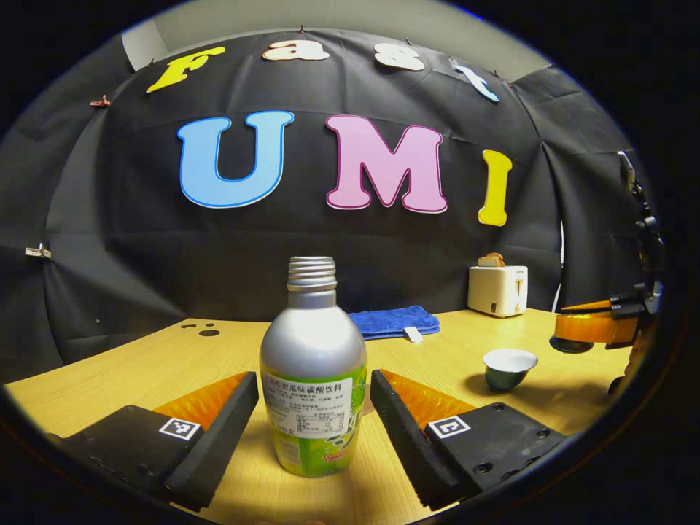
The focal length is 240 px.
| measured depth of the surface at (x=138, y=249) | 0.437 metres. |
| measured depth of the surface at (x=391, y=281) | 0.615 metres. |
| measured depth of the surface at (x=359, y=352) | 0.120 metres. |
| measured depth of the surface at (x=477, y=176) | 0.637 metres. |
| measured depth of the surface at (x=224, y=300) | 0.523 metres. |
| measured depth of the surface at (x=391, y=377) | 0.136 metres. |
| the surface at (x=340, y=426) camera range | 0.104 metres. |
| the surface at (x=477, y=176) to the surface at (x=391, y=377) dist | 0.759 metres. |
